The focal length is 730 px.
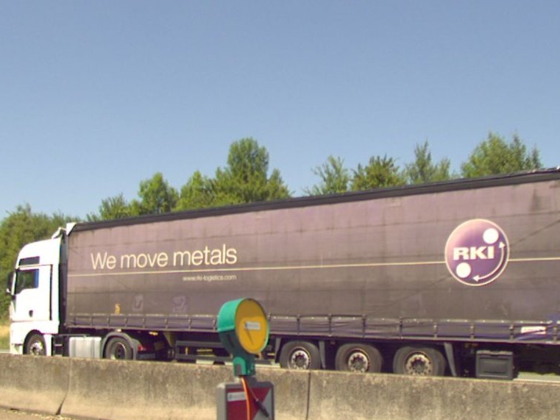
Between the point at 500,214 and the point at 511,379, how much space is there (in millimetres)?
2816

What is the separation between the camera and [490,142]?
41.4 m

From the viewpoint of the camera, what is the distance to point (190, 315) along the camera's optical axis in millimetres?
17190

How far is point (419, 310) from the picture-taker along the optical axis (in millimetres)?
13945

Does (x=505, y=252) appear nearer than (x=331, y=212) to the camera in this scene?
Yes

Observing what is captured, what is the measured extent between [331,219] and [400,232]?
1611mm

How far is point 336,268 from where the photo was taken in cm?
1511

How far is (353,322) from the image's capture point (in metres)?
14.7

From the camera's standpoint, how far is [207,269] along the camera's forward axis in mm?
17196

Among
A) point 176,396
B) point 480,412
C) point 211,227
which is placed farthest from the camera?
point 211,227

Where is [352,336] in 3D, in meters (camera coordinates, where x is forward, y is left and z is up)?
(14.66, -1.45, -2.46)

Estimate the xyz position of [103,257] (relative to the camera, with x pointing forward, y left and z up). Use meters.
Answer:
(19.48, 4.76, -1.23)

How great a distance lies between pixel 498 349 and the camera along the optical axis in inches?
534

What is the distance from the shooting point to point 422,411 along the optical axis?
22.2 feet

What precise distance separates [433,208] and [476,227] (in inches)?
36.4

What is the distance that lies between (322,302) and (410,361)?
2188mm

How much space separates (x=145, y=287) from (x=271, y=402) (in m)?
11.0

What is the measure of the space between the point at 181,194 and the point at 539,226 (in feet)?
136

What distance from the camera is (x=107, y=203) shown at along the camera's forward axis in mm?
58720

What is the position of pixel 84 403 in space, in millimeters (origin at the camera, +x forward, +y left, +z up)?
(9364, 2583, -2483)

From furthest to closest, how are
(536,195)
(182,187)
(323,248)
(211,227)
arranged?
(182,187) → (211,227) → (323,248) → (536,195)

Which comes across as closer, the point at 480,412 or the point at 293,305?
the point at 480,412

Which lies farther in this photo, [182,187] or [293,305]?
[182,187]
